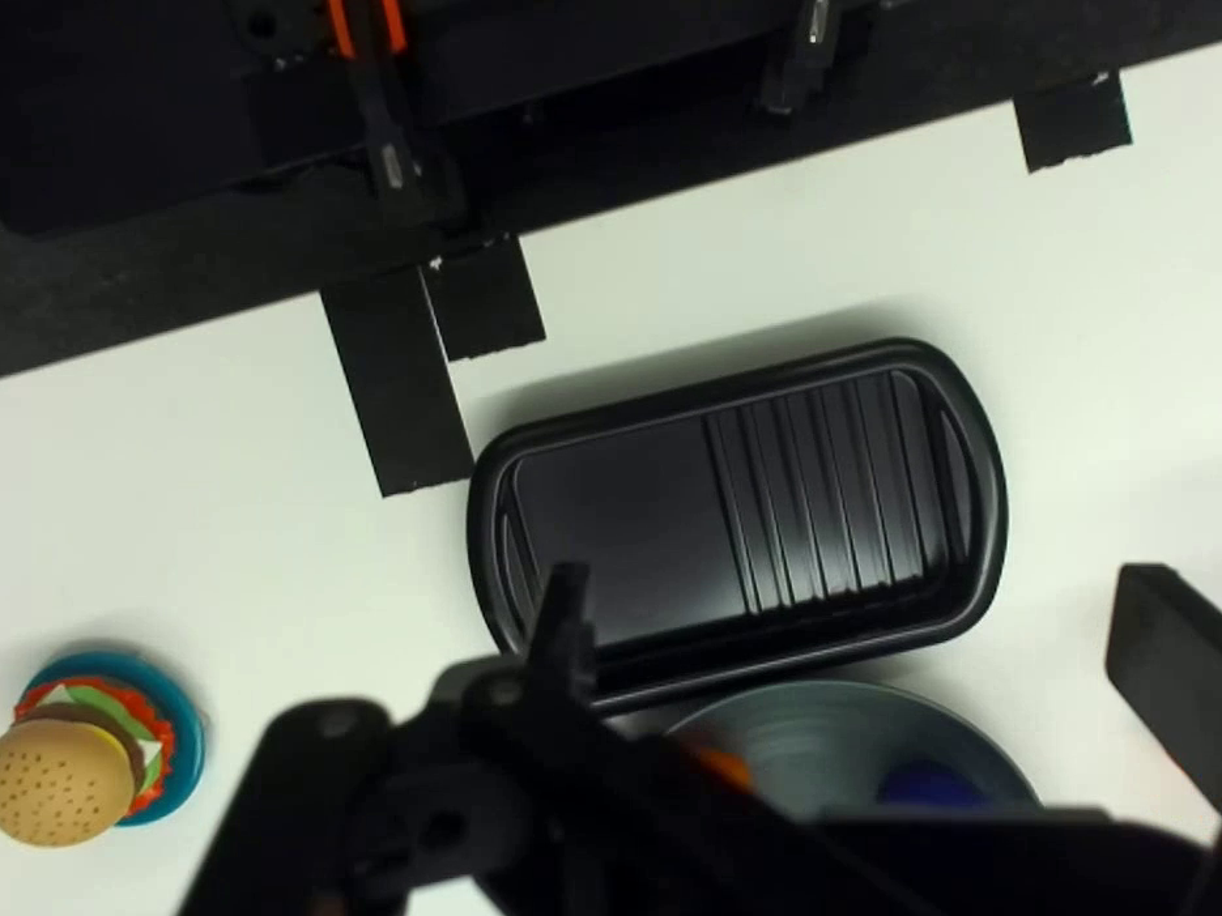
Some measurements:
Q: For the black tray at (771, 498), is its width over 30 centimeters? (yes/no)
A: No
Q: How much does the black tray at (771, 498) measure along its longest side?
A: Approximately 25.5 centimeters
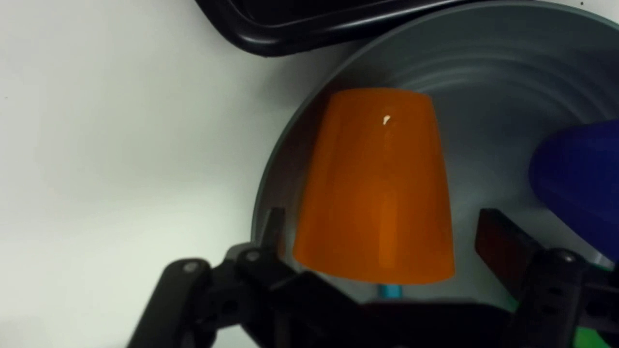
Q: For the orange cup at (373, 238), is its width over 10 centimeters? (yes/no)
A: No
